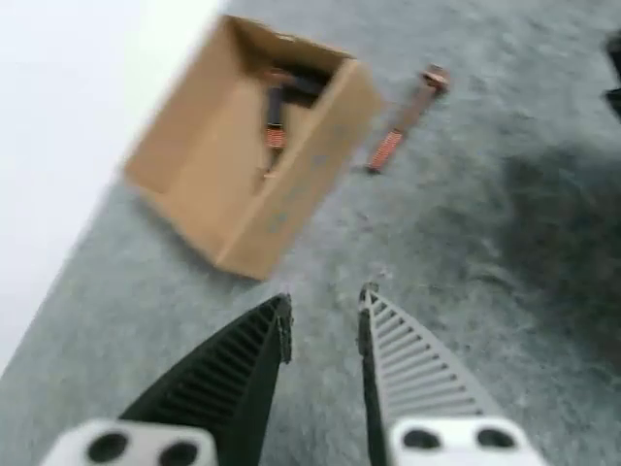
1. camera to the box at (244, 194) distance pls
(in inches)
around 13.9 inches
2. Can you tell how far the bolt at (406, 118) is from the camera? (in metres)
around 0.295 metres
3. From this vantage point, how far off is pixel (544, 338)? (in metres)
around 0.217 metres
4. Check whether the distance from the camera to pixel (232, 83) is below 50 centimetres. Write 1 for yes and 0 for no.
1
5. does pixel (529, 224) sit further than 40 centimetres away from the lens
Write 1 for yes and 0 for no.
0
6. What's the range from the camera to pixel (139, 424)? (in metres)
around 0.079 metres
